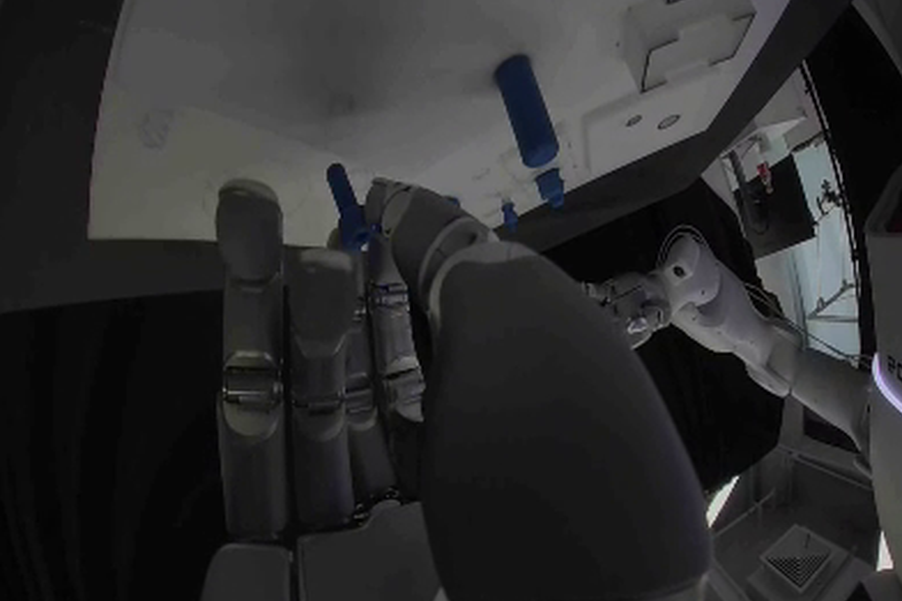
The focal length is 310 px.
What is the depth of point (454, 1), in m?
0.077
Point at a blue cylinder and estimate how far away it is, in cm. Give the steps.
Location: (518, 84)
Edges: (509, 58), (544, 165)
Apparent size = √((544 - 509)² + (165 - 58)²) = 113 px
True size ≈ 3.9 cm
Distance = focal length · true size / apparent size = 310 · 3.9 / 113 = 10.7 cm
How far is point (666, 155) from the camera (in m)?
0.328
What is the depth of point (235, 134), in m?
0.101
